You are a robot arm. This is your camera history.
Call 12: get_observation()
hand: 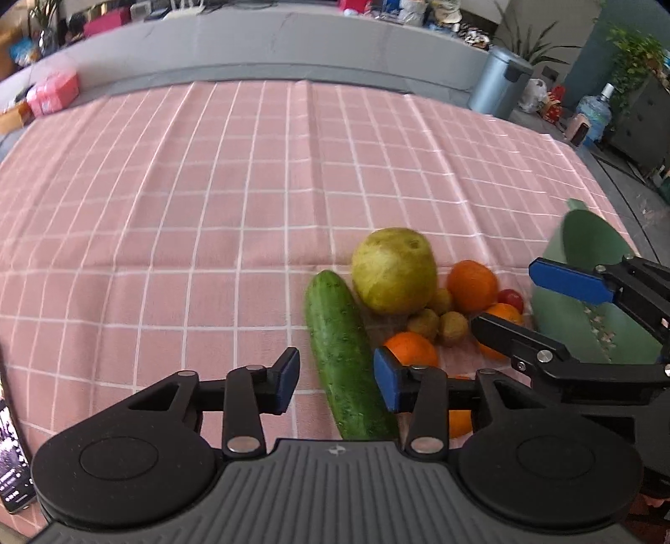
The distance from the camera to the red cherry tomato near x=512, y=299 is 9.4 inches.
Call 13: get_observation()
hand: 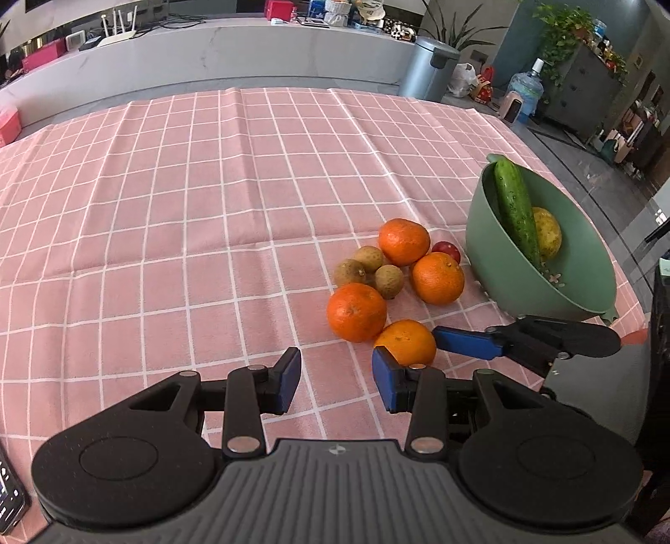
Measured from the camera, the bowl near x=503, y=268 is 9.1 inches away.
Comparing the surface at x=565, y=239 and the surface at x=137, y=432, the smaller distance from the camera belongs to the surface at x=137, y=432.
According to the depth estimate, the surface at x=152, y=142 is 12.4 inches from the camera.
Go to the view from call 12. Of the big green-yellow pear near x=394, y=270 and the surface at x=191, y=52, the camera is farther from the surface at x=191, y=52.
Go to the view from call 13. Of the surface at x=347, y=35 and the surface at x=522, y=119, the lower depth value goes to the surface at x=347, y=35.
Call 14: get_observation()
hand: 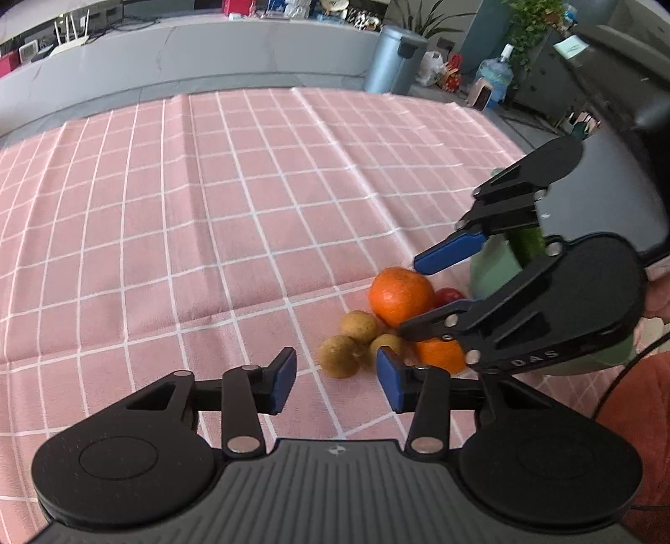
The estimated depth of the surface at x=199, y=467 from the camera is 1.8 inches.
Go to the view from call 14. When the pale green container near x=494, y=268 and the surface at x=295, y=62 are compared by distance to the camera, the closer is the pale green container near x=494, y=268.
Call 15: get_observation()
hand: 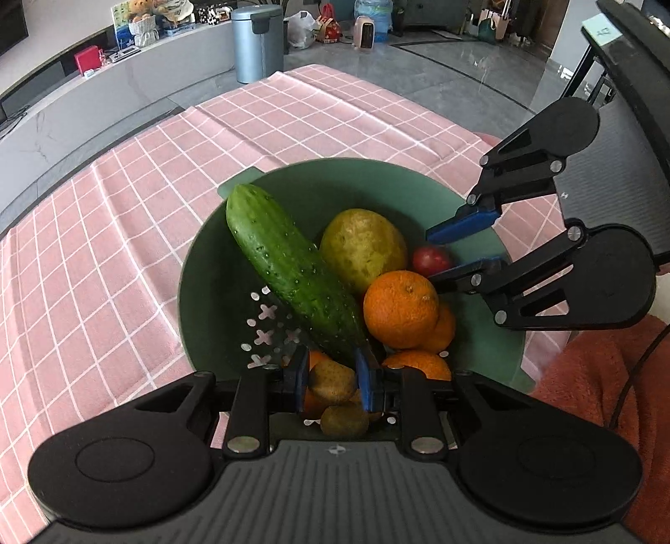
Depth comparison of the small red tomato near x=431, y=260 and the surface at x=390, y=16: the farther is the surface at x=390, y=16.
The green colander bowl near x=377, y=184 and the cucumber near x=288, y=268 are 3.9 inches apart.
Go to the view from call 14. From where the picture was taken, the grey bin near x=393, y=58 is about 47.0 inches away.
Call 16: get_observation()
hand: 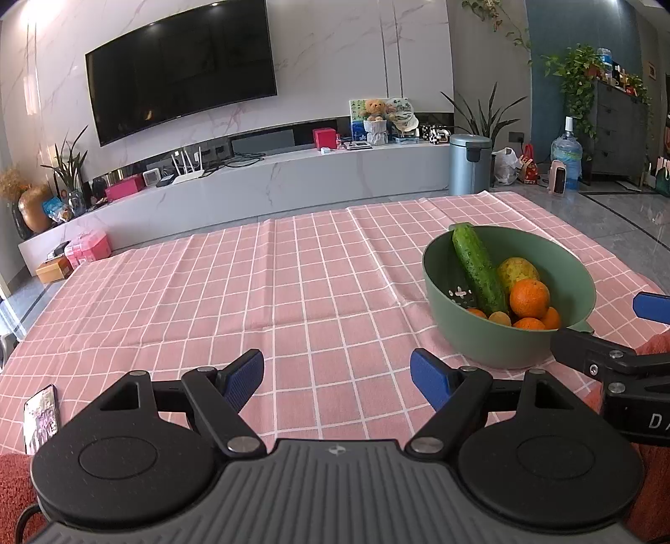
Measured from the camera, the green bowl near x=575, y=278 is 10.9 inches away.
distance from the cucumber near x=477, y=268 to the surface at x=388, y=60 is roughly 72.9 inches
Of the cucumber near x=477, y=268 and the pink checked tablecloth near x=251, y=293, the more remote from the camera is the pink checked tablecloth.
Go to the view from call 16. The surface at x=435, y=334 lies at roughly 13.5 inches from the camera.
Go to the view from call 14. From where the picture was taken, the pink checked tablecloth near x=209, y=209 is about 9.6 inches away.
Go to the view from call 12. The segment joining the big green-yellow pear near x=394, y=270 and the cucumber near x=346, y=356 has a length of 2.4 inches.
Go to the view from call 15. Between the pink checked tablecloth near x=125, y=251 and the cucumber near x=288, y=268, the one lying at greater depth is the pink checked tablecloth.
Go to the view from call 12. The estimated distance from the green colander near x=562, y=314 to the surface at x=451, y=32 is 70.3 inches.
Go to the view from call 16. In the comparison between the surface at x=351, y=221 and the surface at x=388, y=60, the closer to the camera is the surface at x=351, y=221.
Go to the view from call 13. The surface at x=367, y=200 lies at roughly 12.7 inches from the camera.
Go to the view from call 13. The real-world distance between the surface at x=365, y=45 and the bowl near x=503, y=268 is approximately 65.3 inches.
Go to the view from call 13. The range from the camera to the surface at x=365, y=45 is 52.1 inches.
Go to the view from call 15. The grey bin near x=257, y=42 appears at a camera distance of 41.4 inches.
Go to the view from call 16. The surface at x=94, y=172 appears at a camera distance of 63.1 inches.
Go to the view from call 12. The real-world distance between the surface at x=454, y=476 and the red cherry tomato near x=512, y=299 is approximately 9.1 inches.
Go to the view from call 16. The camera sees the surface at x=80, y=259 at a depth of 58.4 inches.
